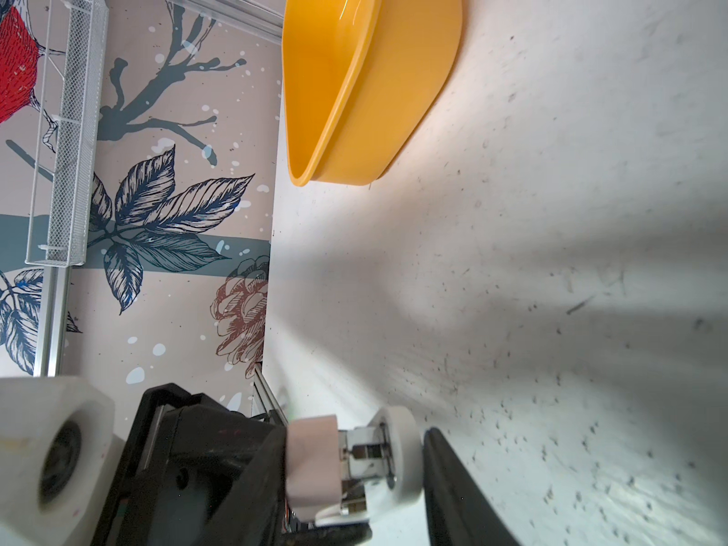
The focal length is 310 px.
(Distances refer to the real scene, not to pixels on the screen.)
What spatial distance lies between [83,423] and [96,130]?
26.25 inches

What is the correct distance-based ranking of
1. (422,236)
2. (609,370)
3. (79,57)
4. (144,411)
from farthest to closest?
(79,57)
(422,236)
(144,411)
(609,370)

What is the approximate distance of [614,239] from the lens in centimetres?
10.8

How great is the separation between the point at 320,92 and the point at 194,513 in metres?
0.32

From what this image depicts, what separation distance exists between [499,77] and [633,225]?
3.72 inches

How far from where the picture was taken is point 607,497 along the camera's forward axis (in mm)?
107

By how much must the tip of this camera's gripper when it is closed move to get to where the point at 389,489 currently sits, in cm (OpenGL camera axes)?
(1.1, -1.4, -0.1)

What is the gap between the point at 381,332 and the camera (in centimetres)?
23.9

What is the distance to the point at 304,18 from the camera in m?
0.32

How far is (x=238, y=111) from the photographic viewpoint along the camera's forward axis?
68.1cm

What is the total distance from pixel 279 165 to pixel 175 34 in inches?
13.26

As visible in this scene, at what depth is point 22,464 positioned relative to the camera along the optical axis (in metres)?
0.06

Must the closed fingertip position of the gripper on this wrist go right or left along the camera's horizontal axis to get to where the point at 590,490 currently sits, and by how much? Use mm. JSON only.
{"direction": "right", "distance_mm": 83}

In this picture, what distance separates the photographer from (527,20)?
0.464 feet

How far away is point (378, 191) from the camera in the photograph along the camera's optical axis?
254 millimetres

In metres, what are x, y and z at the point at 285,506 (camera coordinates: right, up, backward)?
(-0.023, -0.064, -0.090)

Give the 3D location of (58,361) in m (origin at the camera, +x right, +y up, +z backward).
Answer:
(-0.560, -0.152, -0.547)

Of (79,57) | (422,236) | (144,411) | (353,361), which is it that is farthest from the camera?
(79,57)

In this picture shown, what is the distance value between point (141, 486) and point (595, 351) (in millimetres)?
182

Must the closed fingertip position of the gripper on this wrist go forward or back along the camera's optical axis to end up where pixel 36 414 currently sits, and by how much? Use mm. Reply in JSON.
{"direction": "back", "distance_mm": 25}

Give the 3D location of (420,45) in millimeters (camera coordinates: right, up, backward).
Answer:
(29, 110, -158)

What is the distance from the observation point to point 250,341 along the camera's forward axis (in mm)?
714

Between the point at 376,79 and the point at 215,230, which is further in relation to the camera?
the point at 215,230

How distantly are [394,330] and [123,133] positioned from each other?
2.246 feet

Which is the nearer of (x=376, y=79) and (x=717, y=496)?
(x=717, y=496)

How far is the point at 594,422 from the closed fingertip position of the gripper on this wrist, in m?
0.09
